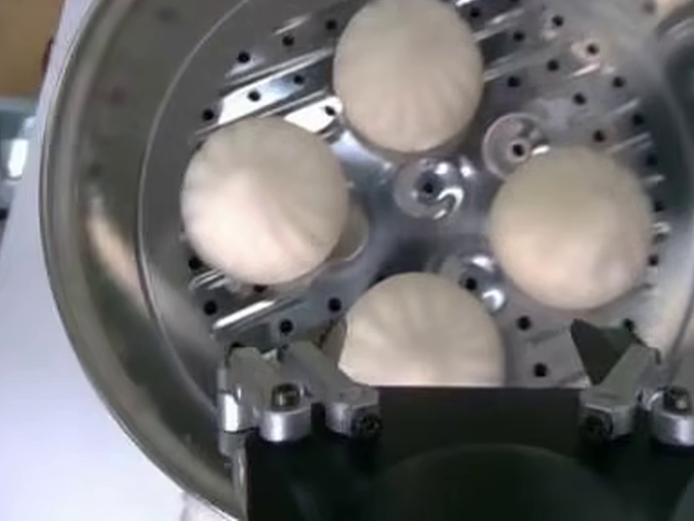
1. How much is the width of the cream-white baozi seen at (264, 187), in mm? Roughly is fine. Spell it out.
seventy-two millimetres
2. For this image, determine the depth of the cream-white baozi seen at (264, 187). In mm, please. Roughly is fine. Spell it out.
two hundred fifty-three millimetres
